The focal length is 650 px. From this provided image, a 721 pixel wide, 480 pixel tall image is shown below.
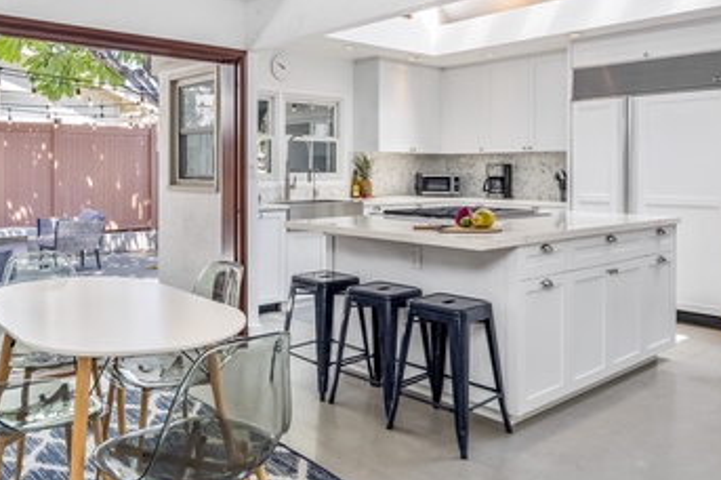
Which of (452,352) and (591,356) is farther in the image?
(591,356)

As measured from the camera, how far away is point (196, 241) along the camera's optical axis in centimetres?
523

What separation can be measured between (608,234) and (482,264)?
0.92m

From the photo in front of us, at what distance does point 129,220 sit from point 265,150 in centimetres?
596

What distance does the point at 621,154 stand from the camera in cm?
598

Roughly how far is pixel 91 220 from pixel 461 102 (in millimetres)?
4846

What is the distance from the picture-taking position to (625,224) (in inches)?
157

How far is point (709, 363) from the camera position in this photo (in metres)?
4.70

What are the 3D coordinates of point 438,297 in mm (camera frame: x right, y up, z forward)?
(373, -286, 3383)

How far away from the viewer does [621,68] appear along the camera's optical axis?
596 cm

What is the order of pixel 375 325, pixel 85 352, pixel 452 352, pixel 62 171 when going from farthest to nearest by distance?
1. pixel 62 171
2. pixel 375 325
3. pixel 452 352
4. pixel 85 352

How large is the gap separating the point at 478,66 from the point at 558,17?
1467 millimetres

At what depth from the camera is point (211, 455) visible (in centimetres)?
186

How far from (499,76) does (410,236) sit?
4228 mm

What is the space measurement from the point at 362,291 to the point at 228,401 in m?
1.58

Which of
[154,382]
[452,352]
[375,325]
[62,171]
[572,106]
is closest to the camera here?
[154,382]

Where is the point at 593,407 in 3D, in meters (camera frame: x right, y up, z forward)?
(1.22, -0.89, 3.76)

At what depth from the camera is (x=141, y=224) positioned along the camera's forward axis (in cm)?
1154

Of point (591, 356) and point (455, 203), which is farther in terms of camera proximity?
point (455, 203)

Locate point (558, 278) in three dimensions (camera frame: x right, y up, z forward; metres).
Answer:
(0.99, -0.19, 3.54)

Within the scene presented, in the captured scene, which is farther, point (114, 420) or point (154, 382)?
point (114, 420)

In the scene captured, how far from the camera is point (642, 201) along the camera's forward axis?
5927 mm

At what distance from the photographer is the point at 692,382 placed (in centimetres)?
428
